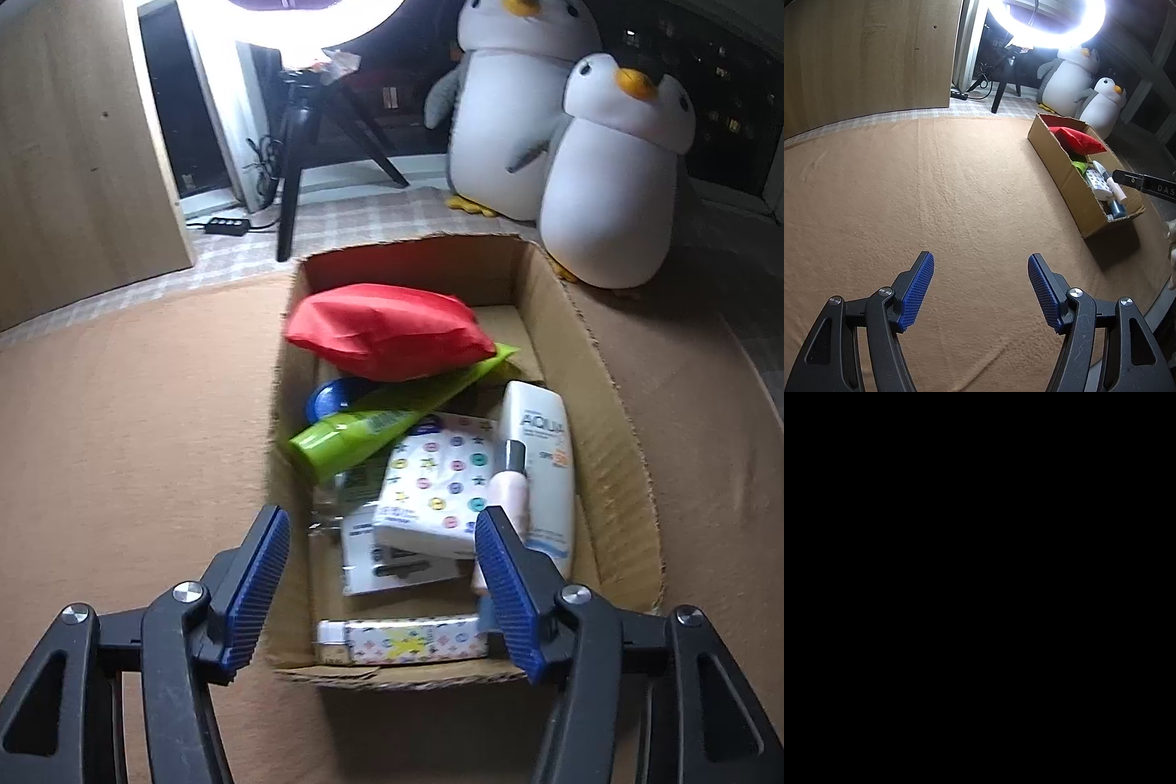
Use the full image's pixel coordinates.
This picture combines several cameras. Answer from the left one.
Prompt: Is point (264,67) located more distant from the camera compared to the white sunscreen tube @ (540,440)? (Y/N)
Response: Y

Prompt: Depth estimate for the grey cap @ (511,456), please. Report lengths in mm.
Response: Somewhere near 188 millimeters.

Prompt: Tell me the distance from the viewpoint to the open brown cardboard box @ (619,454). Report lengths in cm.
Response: Depth: 18.0 centimeters.

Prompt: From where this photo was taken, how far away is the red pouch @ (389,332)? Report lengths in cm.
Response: Close to 19.7 centimeters.

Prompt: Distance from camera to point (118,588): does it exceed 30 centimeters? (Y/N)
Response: N

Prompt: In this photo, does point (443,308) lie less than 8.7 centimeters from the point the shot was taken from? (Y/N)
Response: N

